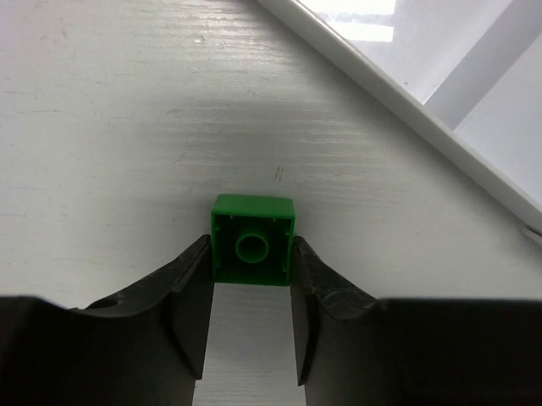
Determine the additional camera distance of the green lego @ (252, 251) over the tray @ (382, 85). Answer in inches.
1.4 in behind.
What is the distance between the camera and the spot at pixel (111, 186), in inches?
Close to 5.7 in.
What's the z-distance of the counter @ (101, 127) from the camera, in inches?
Somewhere near 5.3 in.
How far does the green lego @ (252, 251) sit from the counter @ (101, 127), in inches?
Somewhere around 3.2 in.
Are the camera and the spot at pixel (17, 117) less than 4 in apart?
Nope.
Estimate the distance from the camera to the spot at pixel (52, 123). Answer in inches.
That's 5.3 in.
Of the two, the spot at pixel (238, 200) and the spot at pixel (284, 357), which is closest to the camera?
The spot at pixel (238, 200), by the look of it.
